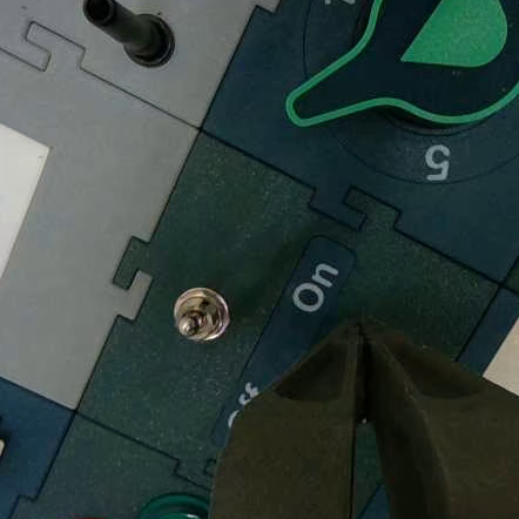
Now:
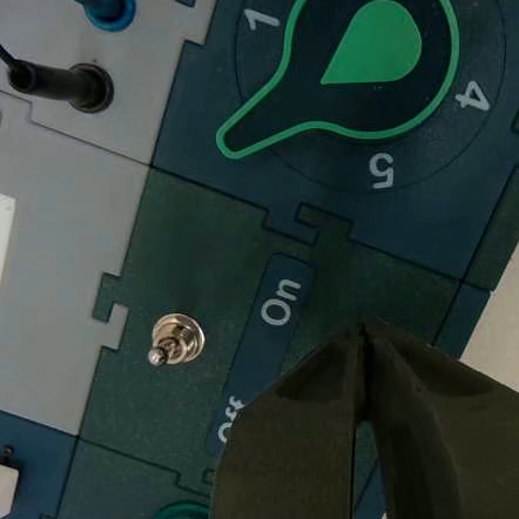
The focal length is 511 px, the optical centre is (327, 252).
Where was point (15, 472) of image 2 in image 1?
[1, 444]
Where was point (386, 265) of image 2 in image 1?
[428, 261]
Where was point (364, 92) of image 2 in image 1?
[443, 74]
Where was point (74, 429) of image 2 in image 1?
[72, 402]
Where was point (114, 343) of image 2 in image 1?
[131, 313]
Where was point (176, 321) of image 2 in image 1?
[203, 295]
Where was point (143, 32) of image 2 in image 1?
out of view
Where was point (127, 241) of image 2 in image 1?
[162, 205]
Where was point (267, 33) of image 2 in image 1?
[340, 10]
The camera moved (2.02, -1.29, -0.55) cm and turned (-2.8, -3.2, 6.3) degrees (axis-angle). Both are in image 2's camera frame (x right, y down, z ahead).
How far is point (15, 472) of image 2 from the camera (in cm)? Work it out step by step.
Same point in image 1: (1, 444)
Lens distortion: small
Without the rotation = (1, 444) rotated by (2.8, 3.2, -6.3) degrees = (65, 442)
Shift in x = 65 − 15 = 50 px
Pixels from centre = 65 − 327 = -262 px
Depth = (focal length × move right − pixels from centre × move ahead) / shift = (511 × 2.02 − (-262) × (-0.55)) / 50 = (1032.22 − 144.1) / 50 = 888.12 / 50 = 17.8 cm
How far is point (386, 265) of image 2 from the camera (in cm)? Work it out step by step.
Same point in image 1: (428, 261)
Lens distortion: small
Without the rotation = (428, 261) rotated by (2.8, 3.2, -6.3) degrees = (457, 223)
Shift in x = 457 − 386 = 71 px
Pixels from centre = 457 − 327 = 130 px
Depth = (focal length × move right − pixels from centre × move ahead) / shift = (511 × 2.02 − 130 × (-0.55)) / 71 = (1032.22 − (-71.5)) / 71 = 1103.72 / 71 = 15.5 cm
